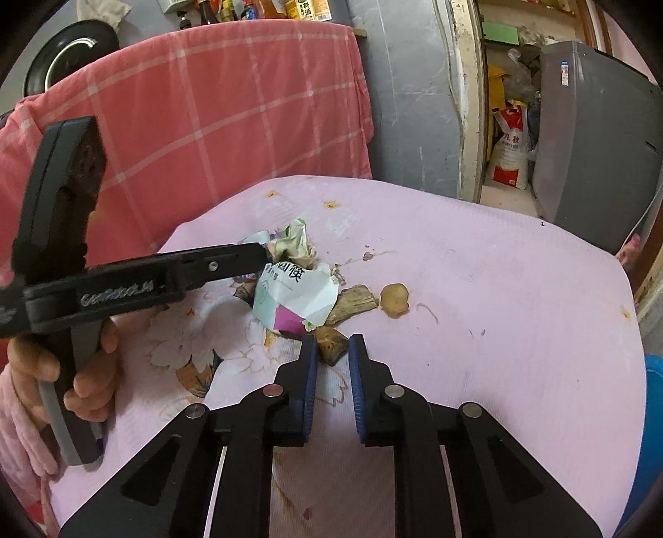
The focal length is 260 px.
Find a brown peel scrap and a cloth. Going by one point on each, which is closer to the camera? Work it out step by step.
Brown peel scrap: pixel (394, 296), depth: about 14.7 cm
Cloth: pixel (521, 322), depth: about 11.0 cm
Comparison: 11.0 < 14.7
Answer: cloth
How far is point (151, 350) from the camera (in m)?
0.140
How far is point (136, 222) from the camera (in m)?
0.225
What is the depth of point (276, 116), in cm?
31.1
